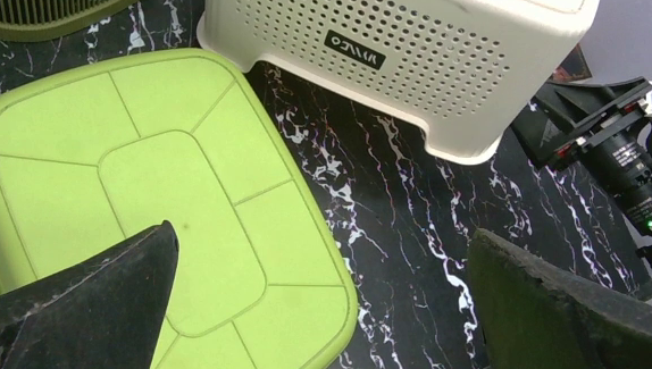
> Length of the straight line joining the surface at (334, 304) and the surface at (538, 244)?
About 38.2 cm.
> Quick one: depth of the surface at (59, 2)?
About 43.9 cm.
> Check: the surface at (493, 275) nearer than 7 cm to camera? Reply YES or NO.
NO.
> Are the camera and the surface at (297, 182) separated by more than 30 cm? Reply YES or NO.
YES.
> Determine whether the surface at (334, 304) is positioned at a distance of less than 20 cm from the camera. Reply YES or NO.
NO.
